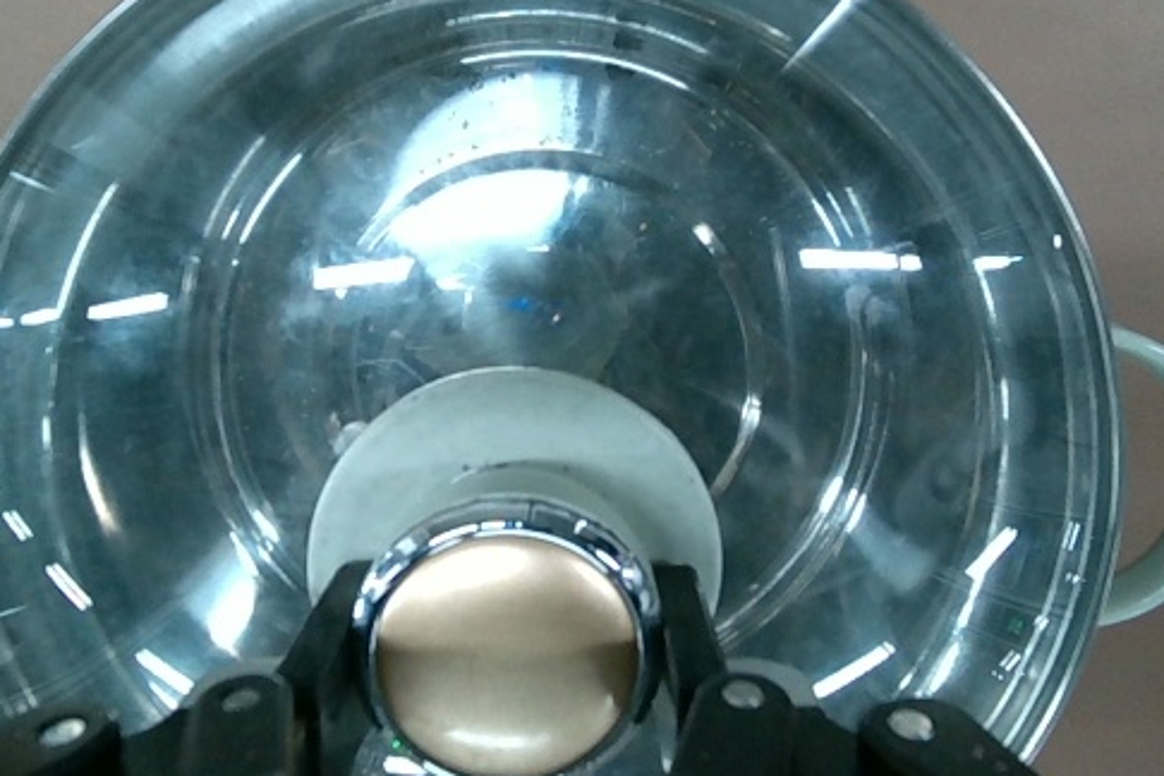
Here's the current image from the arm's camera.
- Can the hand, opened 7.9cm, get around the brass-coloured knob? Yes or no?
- yes
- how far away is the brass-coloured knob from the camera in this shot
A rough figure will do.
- around 13cm
